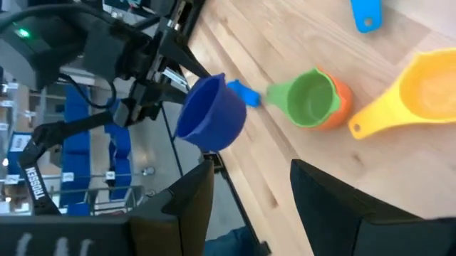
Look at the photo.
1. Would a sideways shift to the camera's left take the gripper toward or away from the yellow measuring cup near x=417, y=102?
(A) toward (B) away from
(B) away from
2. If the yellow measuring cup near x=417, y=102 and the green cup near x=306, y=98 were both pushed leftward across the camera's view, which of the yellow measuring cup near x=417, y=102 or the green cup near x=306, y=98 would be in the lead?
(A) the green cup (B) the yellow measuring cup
(A) the green cup
